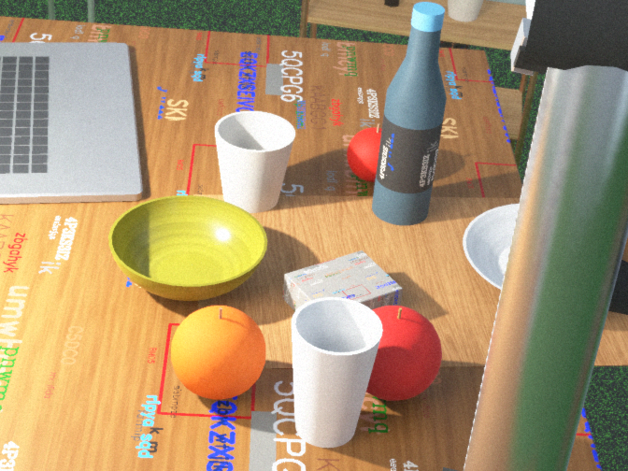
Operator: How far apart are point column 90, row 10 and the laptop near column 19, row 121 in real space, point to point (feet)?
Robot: Looks like 3.5 feet.
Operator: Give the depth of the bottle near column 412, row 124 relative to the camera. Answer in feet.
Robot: The camera is 4.0 feet from the bottle near column 412, row 124.
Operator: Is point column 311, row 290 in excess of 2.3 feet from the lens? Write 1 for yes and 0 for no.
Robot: 1
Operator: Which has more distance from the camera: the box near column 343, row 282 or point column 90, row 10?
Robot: Point column 90, row 10 is further away.
